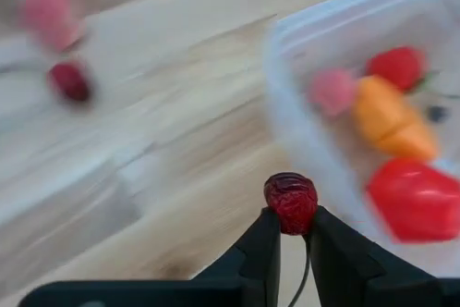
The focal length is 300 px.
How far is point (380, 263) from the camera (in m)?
0.065
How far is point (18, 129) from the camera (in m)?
0.161
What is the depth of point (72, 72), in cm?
16.4
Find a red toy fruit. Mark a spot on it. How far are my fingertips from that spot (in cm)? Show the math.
Where the fingertips would meet: pixel (293, 221), depth ≈ 11.0 cm
Red toy fruit: pixel (419, 197), depth ≈ 17.0 cm
Forward = object depth - fingertip depth = 17.0 - 11.0 = 6.0 cm
Right of the fingertips ≈ 7.8 cm
Down from the fingertips ≈ -0.3 cm
Total distance = √(forward² + right² + down²) = √(6.0² + 7.8² + (-0.3)²) = 9.8 cm
